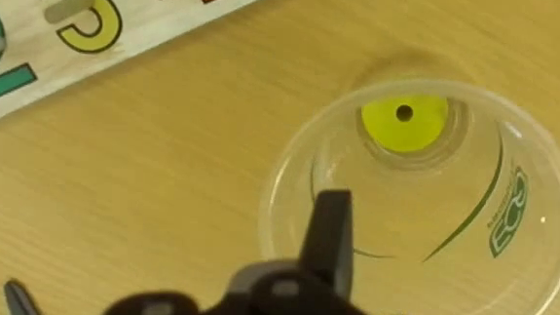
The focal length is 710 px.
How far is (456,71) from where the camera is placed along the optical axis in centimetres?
30.1

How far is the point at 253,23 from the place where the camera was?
307mm

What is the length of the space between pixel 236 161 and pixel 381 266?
0.09 meters

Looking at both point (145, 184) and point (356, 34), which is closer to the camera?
point (356, 34)

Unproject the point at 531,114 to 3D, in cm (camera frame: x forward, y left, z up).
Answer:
(30.3, -11.1, 1.9)

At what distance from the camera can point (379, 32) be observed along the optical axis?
0.30m

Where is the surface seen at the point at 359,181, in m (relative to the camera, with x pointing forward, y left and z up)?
(0.327, -0.037, -0.011)

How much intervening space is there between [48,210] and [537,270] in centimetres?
23.0

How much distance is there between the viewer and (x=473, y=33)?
293mm

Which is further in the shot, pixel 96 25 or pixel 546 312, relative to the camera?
pixel 546 312

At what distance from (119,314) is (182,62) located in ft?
0.71

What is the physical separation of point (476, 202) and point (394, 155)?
4.5cm

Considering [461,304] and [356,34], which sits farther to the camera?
[461,304]

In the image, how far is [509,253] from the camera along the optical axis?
1.079ft

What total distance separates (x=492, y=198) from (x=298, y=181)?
9.0 centimetres

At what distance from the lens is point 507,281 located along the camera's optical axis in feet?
1.10

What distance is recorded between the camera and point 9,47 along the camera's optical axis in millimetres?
314

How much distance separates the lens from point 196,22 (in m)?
0.30

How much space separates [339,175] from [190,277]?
0.09m

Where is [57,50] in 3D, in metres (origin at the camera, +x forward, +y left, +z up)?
(0.311, 0.089, 0.044)

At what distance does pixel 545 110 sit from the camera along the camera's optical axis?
0.988 ft
